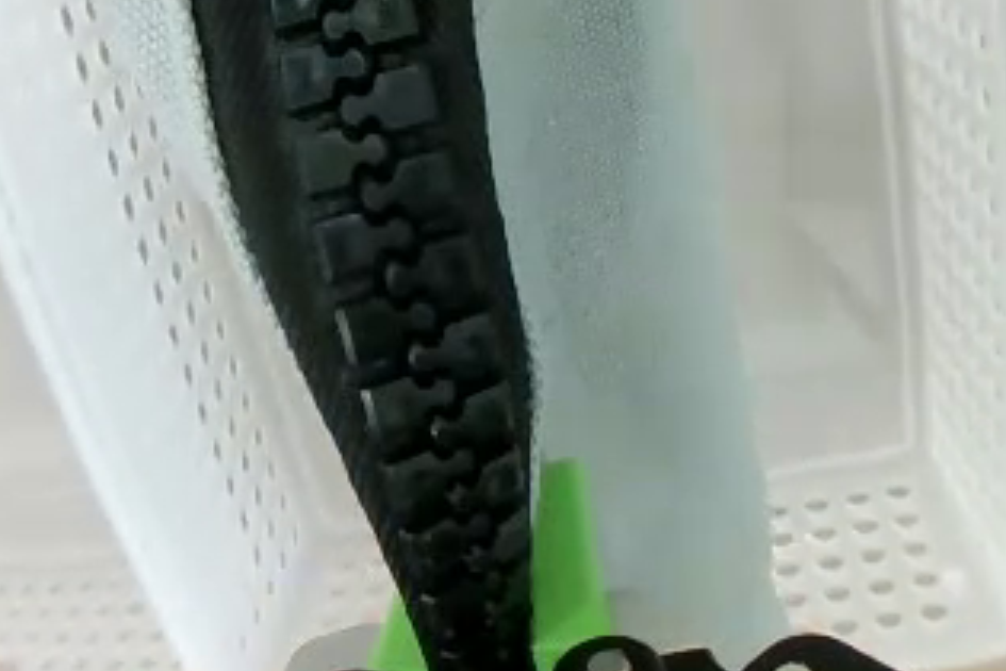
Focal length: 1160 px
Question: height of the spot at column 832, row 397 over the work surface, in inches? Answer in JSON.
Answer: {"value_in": 0.0}

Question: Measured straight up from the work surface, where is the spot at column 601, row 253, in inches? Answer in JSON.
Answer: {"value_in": 5.8}

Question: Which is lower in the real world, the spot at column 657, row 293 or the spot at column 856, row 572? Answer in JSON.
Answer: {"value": "spot at column 856, row 572"}

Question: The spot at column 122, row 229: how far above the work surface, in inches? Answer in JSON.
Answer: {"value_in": 1.5}

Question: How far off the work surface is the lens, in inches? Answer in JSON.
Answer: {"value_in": 11.1}

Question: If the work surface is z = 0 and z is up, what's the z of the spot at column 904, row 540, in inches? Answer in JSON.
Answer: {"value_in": 1.4}

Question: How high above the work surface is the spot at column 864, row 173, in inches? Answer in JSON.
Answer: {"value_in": 0.0}

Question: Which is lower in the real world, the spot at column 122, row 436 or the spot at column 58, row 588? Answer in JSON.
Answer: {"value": "spot at column 58, row 588"}

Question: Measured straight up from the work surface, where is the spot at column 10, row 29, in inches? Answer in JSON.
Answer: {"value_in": 2.2}

